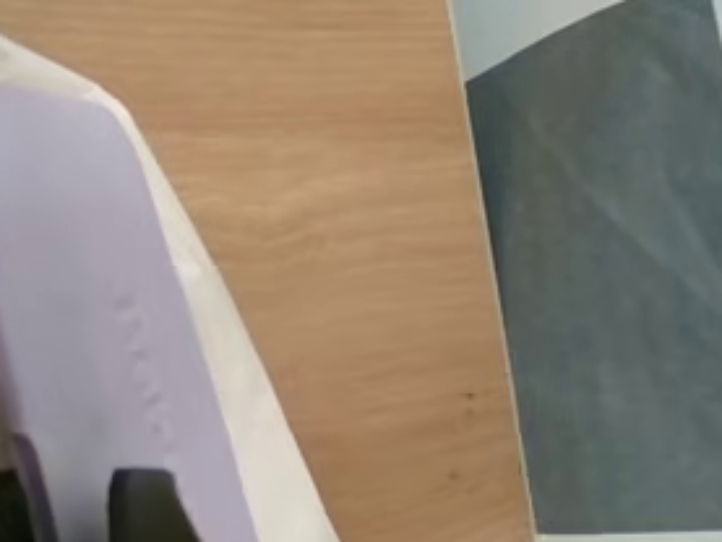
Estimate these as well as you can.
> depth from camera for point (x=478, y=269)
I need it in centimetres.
It's roughly 33.3 centimetres from the lens.
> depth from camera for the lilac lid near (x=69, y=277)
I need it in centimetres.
It's roughly 13.2 centimetres from the lens.
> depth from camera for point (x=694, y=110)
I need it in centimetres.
It's roughly 30.8 centimetres from the lens.
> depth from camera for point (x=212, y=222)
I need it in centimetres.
It's roughly 26.7 centimetres from the lens.
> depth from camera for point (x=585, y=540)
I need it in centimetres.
It's roughly 32.6 centimetres from the lens.
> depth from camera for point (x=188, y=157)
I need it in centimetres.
It's roughly 26.5 centimetres from the lens.
